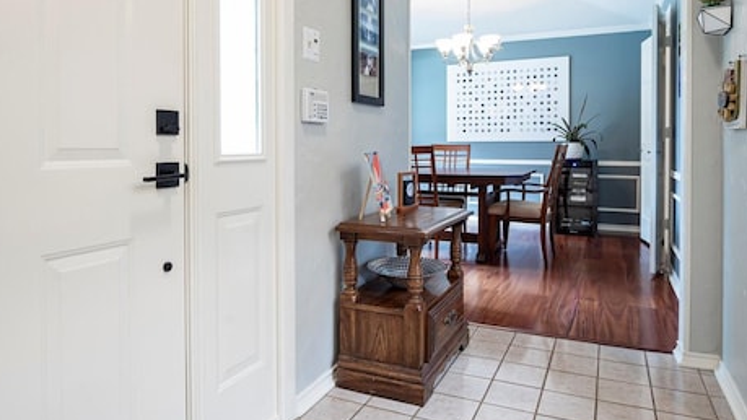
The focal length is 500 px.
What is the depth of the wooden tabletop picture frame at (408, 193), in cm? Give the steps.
Edge pixels: (407, 170), (407, 210)
Actual size ≈ 20.2 cm
Apparent size = 210 − 170 = 40 px
Depth = focal length × actual size ÷ apparent size = 500 × 20.2 ÷ 40 = 252.5 cm
